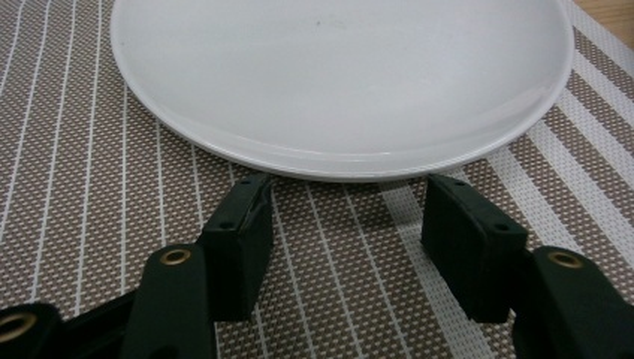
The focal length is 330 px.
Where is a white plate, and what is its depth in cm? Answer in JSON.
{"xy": [326, 90], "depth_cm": 13.1}
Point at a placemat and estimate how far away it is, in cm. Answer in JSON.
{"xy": [112, 189], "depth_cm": 11.7}
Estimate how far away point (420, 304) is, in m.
0.098
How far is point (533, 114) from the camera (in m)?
0.097
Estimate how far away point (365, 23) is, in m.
0.162
